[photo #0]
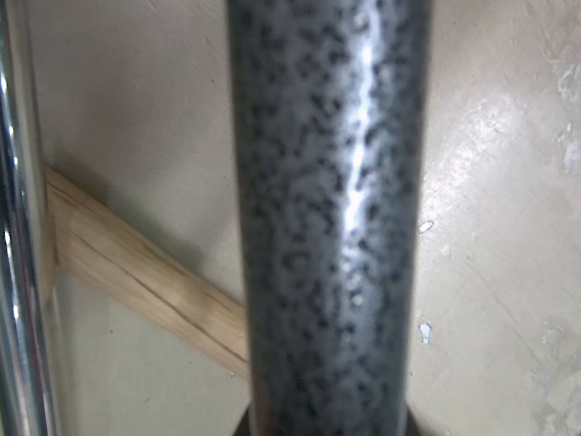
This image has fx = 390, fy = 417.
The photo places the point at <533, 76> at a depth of 15.7 centimetres.
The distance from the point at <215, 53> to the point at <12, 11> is 6.6 centimetres.
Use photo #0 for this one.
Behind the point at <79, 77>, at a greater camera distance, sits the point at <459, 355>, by 3.4 centimetres.
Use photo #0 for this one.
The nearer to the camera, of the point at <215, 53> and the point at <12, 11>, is the point at <12, 11>.
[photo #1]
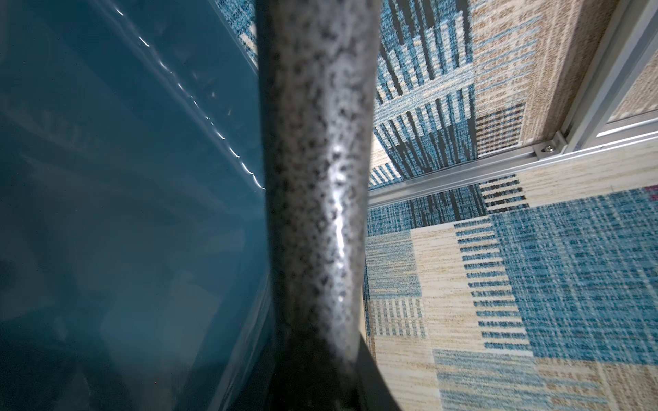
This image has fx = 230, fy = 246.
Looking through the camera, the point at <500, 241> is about 41.7 centimetres away.
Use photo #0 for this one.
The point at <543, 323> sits 19.3 centimetres from the camera.
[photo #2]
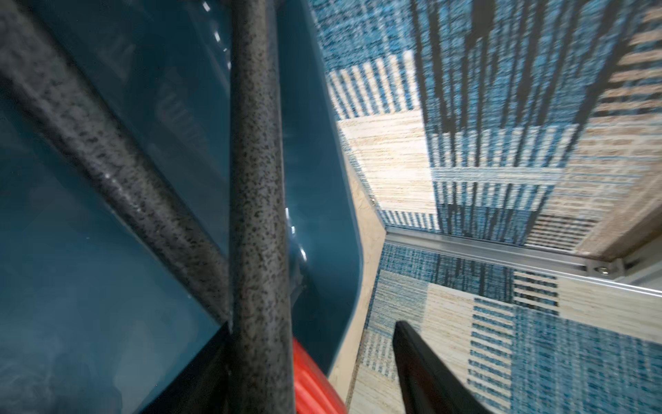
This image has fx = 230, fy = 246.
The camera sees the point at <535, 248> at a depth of 43.4 centimetres.
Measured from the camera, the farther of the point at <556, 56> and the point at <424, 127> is the point at <424, 127>.
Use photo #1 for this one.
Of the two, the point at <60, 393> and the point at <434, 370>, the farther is the point at <434, 370>.
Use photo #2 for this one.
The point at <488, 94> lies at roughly 23.0 centimetres from the camera.
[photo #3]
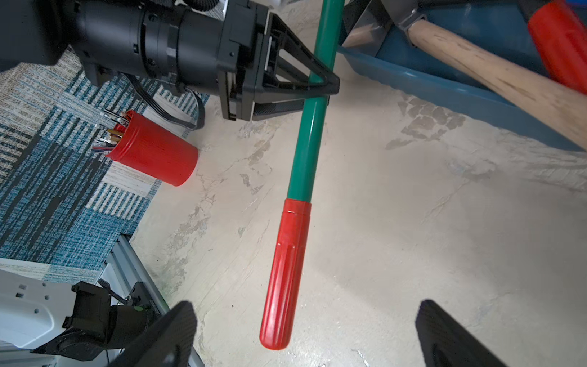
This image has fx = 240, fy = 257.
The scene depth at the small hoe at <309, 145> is 22.4 centimetres.
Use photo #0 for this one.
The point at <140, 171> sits 17.7 centimetres from the camera.
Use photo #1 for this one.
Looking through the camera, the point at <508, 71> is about 28.9 centimetres away.
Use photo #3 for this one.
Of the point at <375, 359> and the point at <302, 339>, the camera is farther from the point at <302, 339>.
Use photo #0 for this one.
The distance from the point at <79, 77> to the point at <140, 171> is 4.2 centimetres.
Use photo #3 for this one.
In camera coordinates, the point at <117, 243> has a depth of 69.6 centimetres.
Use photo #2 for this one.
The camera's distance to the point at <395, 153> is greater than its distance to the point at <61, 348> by 23.0 centimetres.
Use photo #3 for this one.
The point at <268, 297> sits 20.9 centimetres from the camera.
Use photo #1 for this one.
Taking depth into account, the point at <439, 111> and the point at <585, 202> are 28.2 centimetres apart.
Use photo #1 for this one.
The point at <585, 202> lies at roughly 37.1 centimetres from the camera.
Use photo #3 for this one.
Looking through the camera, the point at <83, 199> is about 63.5 centimetres away.
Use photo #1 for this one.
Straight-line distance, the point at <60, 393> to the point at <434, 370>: 48.8 centimetres.
